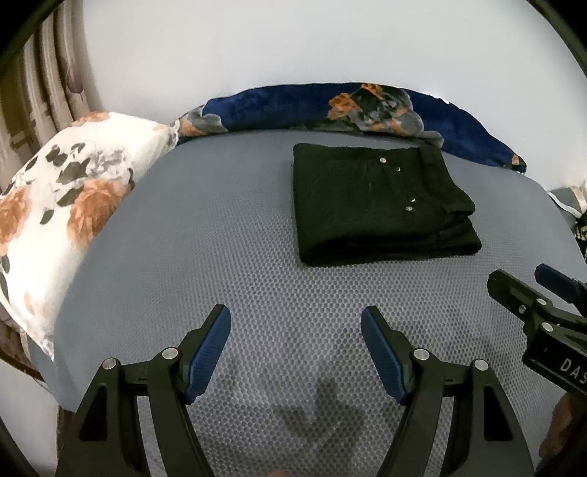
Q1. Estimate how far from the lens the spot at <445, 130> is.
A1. Approximately 38.2 cm.

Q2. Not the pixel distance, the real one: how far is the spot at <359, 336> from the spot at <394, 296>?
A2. Approximately 5.9 cm.

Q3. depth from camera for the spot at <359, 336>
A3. Approximately 19.8 cm.

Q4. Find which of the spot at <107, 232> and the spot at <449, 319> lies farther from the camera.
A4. The spot at <107, 232>.

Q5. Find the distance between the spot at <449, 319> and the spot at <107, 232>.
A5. Approximately 53.7 cm.

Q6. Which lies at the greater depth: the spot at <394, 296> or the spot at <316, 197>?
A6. The spot at <316, 197>.

